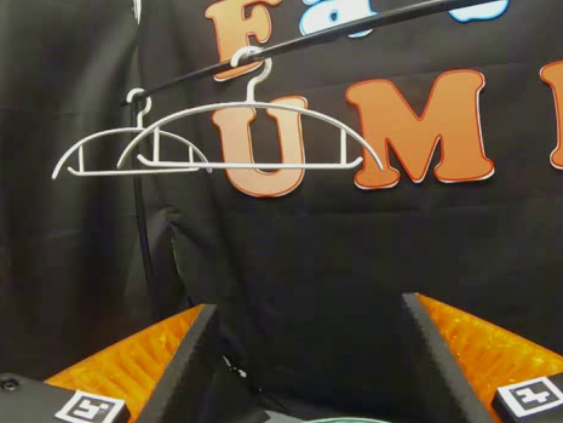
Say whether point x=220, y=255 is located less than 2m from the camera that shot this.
yes
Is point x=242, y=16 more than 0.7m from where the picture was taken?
yes
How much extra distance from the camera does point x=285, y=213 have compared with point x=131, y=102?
It's 0.42m farther away.
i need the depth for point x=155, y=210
Approximately 1.37m.
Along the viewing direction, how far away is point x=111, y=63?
Approximately 1.22m.
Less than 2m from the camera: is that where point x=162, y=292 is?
yes
